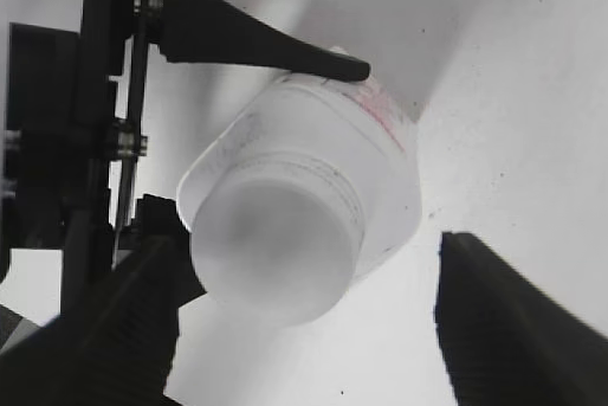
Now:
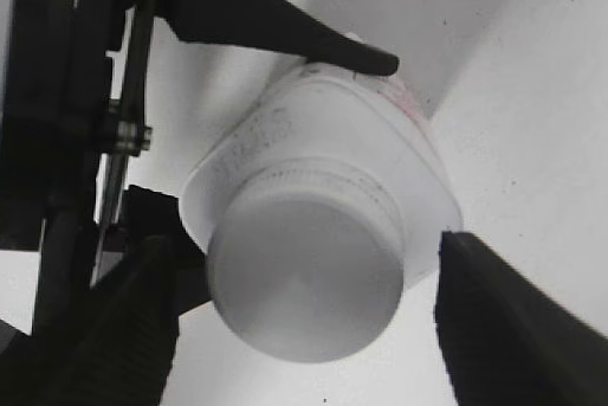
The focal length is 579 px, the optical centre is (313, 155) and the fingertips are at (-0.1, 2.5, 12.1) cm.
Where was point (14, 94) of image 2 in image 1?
[30, 114]
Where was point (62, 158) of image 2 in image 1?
[71, 164]
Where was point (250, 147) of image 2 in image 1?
[229, 148]
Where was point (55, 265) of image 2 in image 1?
[74, 260]
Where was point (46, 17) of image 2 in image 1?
[54, 51]
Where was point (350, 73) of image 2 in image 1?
[321, 80]
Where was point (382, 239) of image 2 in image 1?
[334, 216]
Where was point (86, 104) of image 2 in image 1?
[91, 121]
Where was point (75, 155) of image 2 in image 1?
[81, 162]
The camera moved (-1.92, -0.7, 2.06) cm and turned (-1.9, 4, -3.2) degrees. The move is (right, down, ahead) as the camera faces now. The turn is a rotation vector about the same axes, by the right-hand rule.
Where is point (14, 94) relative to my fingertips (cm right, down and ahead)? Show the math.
Same point in image 1: (30, 114)
Lens distortion: small
Without the rotation = (30, 114) rotated by (1.9, -4, 3.2) degrees = (-20, 75)
Shift in x = -20 - 14 = -34 px
Pixels from centre = -20 - 313 = -333 px
Depth = (focal length * move right - pixels from centre * move ahead) / shift = (579 * (-1.92) - (-333) * 2.06) / (-34) = (-1111.68 - (-685.98)) / (-34) = -425.7 / (-34) = 12.5 cm
Right of the camera = (x - centre x) * depth / focal length = (14 - 313) * 12.5 / 579 = -6.5 cm
Down from the camera = (y - centre y) * depth / focal length = (94 - 155) * 12.5 / 579 = -1.3 cm
Offset = (right, down, depth) - fingertips = (-6.5, -1.3, 12.5) - (-0.1, 2.5, 12.1) = (-6.4, -3.8, 0.4) cm
Between the fingers? no
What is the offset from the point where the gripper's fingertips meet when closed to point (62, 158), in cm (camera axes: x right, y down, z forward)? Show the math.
Same point in image 1: (71, 164)
Lens distortion: small
Without the rotation = (71, 164) rotated by (1.9, -4, 3.2) degrees = (22, 130)
Shift in x = 22 - 62 = -40 px
Pixels from centre = 22 - 313 = -291 px
Depth = (focal length * move right - pixels from centre * move ahead) / shift = (579 * (-1.92) - (-291) * 2.06) / (-40) = (-1111.68 - (-599.46)) / (-40) = -512.22 / (-40) = 12.8 cm
Right of the camera = (x - centre x) * depth / focal length = (62 - 313) * 12.8 / 579 = -5.5 cm
Down from the camera = (y - centre y) * depth / focal length = (158 - 155) * 12.8 / 579 = 0.1 cm
Offset = (right, down, depth) - fingertips = (-5.5, 0.1, 12.8) - (-0.1, 2.5, 12.1) = (-5.4, -2.4, 0.7) cm
Between the fingers? no
